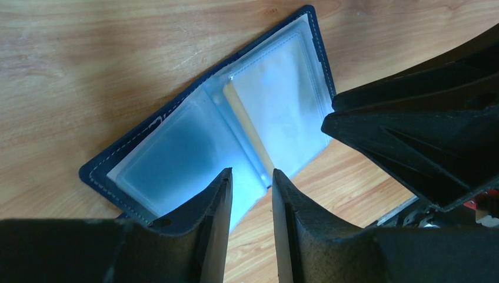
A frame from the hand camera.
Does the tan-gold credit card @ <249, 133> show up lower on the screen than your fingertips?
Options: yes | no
no

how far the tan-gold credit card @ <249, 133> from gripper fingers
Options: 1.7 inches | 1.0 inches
1.0 inches

